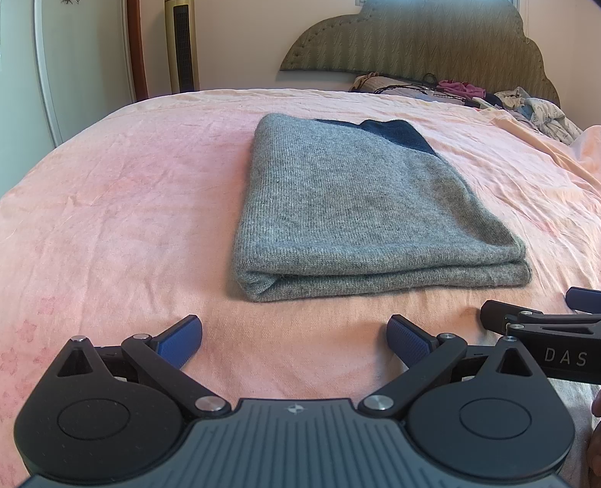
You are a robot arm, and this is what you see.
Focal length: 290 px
Relative to the camera, pixel (x=243, y=171) sits at a depth of 27.1 centimeters.
The range from the camera to pixel (x=132, y=189) is 24.2 centimeters.
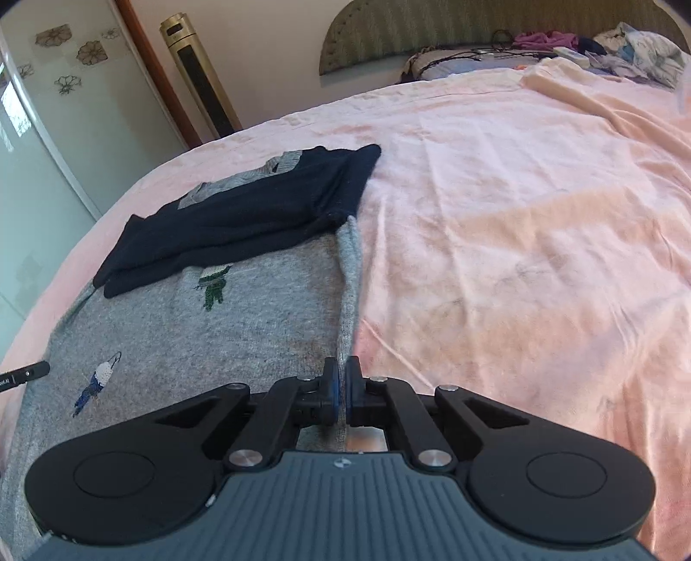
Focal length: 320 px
Relative to the camera, pixel (x=268, y=346) sits at a depth of 18.1 centimeters.
The range from the camera to pixel (x=364, y=45) is 101.0 centimeters.
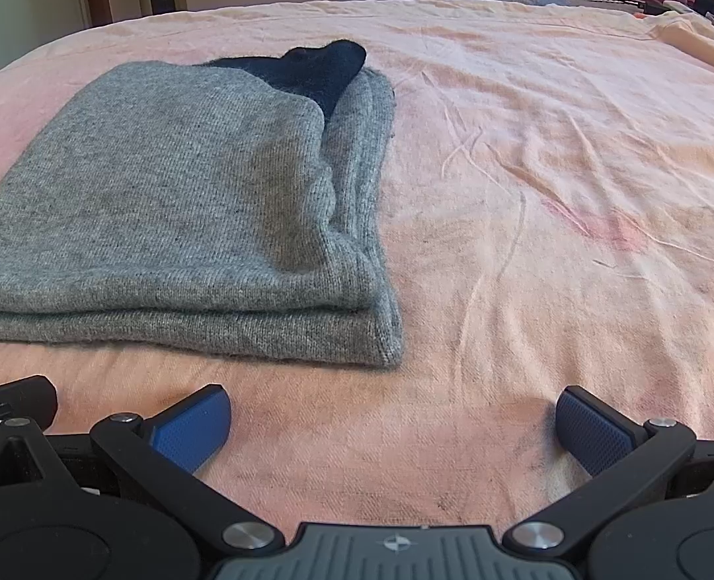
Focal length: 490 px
Relative to the camera, pixel (x=119, y=168) sits at a depth of 19.8 centimeters.
The range from the camera to pixel (x=515, y=245) is 19.4 centimeters.
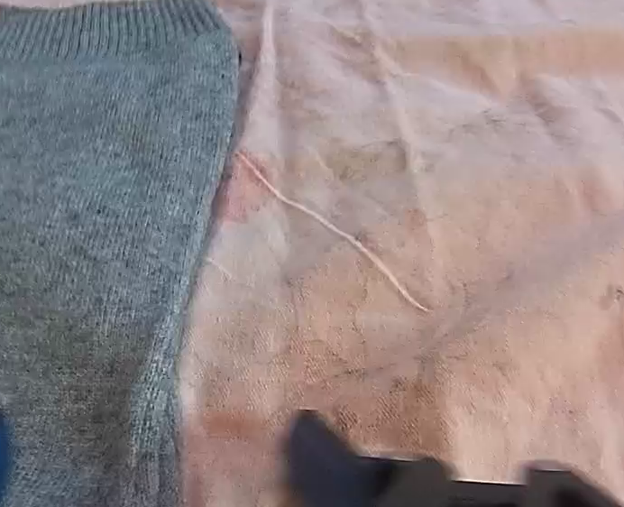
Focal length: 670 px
Relative to the camera, pixel (x=334, y=479) sits at a depth of 10.6 centimeters.
The range from the camera to pixel (x=11, y=50) is 27.3 centimeters.
